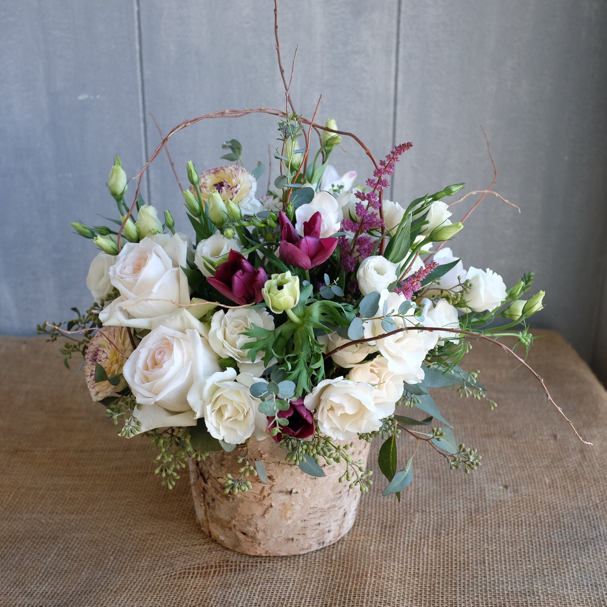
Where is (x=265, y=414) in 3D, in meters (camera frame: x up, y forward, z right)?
(-0.11, 0.54, -0.04)

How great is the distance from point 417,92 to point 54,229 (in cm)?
96

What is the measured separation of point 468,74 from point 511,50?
106mm

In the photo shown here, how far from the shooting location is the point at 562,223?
139 cm

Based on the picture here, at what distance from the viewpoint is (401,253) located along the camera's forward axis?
589 mm

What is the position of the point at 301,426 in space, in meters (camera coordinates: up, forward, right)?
(-0.13, 0.58, 0.00)

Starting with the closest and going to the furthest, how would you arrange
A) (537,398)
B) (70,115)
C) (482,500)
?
(482,500) → (537,398) → (70,115)

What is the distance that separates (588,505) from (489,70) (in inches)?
38.1

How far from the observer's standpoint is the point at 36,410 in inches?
41.8

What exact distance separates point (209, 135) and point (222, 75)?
0.14 meters

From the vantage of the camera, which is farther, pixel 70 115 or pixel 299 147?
pixel 70 115

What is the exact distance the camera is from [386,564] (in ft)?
2.34

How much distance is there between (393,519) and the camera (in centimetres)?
80

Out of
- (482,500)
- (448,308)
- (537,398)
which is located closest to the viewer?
(448,308)

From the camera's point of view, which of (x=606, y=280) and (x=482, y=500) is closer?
(x=482, y=500)

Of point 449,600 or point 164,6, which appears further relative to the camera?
point 164,6

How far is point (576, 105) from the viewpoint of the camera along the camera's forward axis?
130 cm

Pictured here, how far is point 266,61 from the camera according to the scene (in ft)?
4.25

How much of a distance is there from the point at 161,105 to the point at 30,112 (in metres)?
0.31

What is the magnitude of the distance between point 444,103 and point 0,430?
46.4 inches

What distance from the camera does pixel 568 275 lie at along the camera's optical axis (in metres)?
1.44

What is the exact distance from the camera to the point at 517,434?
99cm

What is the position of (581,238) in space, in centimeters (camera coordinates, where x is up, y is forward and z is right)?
(17, 140, 70)
